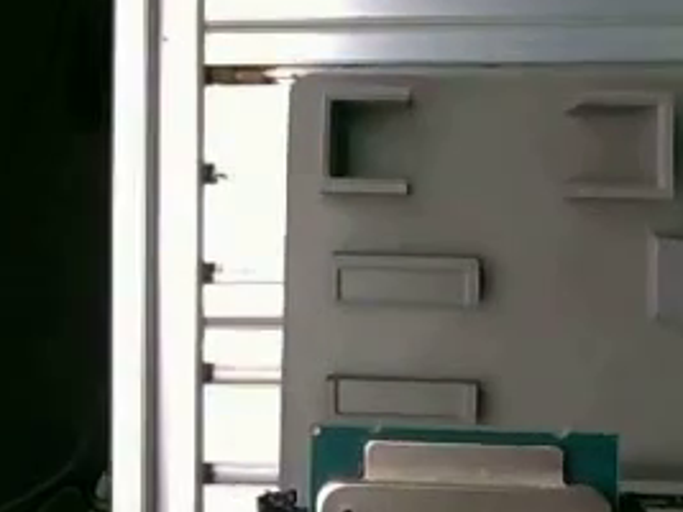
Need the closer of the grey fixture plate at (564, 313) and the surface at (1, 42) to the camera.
grey fixture plate at (564, 313)

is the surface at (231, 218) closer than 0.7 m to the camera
Yes

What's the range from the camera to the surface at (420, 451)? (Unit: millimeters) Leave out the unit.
154

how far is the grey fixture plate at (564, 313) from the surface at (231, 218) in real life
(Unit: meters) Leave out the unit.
0.136

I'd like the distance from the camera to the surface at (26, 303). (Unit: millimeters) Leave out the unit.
1251

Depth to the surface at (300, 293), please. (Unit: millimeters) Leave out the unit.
401

